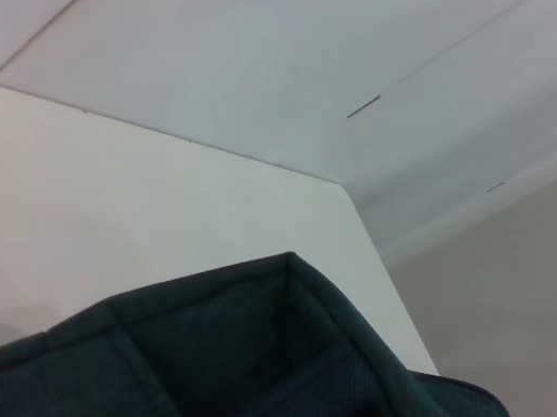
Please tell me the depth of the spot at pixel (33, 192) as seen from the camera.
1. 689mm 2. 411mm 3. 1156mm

2

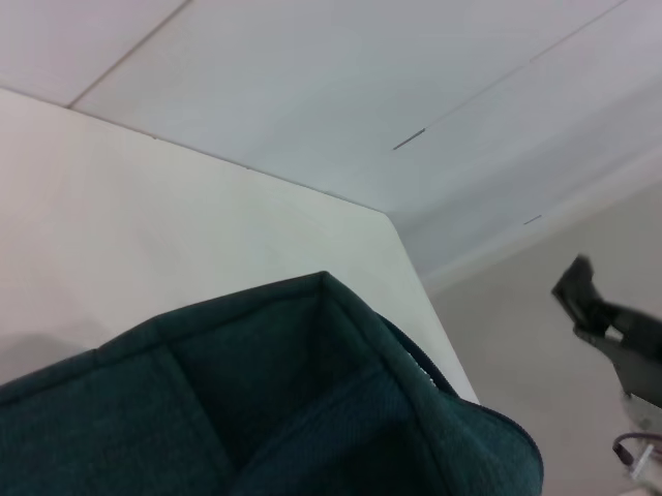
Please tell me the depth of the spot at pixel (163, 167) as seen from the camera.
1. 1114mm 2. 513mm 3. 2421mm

2

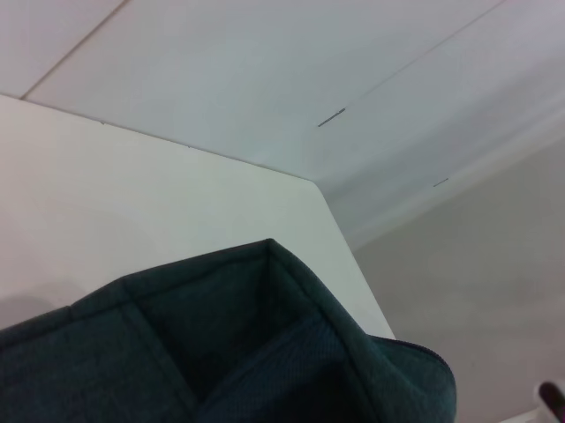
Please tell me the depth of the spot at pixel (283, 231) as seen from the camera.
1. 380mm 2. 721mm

2

